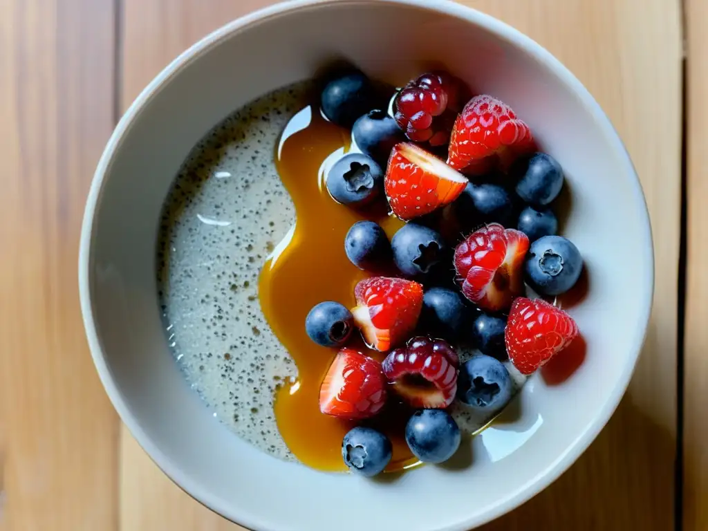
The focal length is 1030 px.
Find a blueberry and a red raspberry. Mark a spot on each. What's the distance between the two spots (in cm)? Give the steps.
Blueberry: pixel (553, 265), depth: about 26.5 cm
Red raspberry: pixel (536, 332), depth: about 26.0 cm
Offset in the image plane: about 1.8 cm
Depth offset = 26.5 - 26.0 = 0.5 cm
Straight-line distance = sqrt(offset in the image plane^2 + depth offset^2) = sqrt(1.8^2 + 0.5^2) = 1.9 cm
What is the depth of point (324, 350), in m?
0.287
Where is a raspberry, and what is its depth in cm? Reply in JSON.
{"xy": [430, 107], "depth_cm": 27.4}
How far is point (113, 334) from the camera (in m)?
0.274
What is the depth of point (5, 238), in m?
0.298
